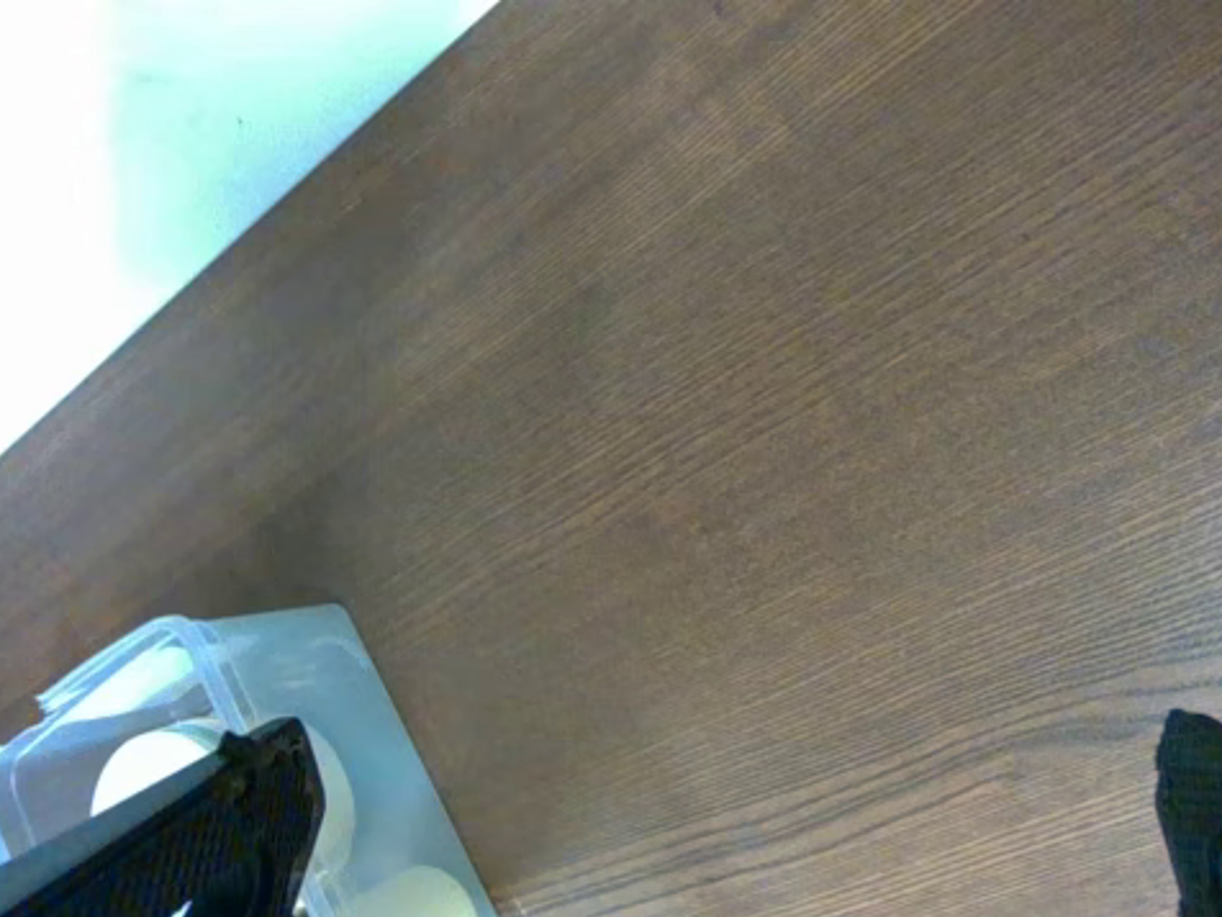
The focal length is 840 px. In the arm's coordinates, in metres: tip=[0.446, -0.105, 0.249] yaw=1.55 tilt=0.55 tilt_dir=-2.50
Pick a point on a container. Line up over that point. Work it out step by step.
Container: pixel (152, 694)
Where the gripper would land: (944, 546)
Gap right in the image ~ -0.388 m
Gap up in the image ~ -0.090 m
Image right, in the arm's axes = (cos(yaw), sin(yaw)) = (cos(1.55), sin(1.55)) = (0.021, 1.000)
Image up, in the arm's axes = (-sin(yaw), cos(yaw)) = (-1.000, 0.021)
Move = gap right * image right + gap up * image up = -0.388 * (0.021, 1.000) + (-0.090) * (-1.000, 0.021) = (0.082, -0.390) m
Goal = tip + move = (0.446, -0.105) + (0.082, -0.390) = (0.528, -0.495) m
Distance to move = sqrt(0.082**2 + (-0.390)**2) = 0.399 m
Lined up before moving (within 0.02 m)? 0.399 >= 0.02, so no
